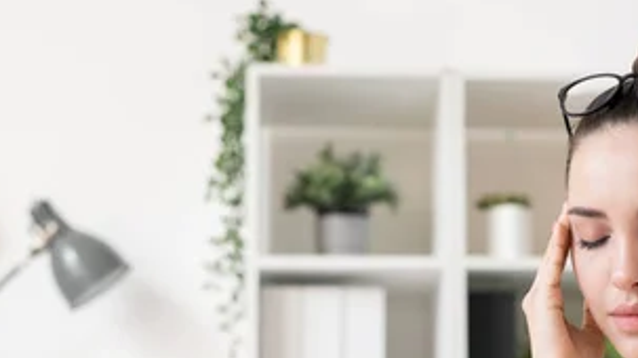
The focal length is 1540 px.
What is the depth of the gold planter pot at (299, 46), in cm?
289.1
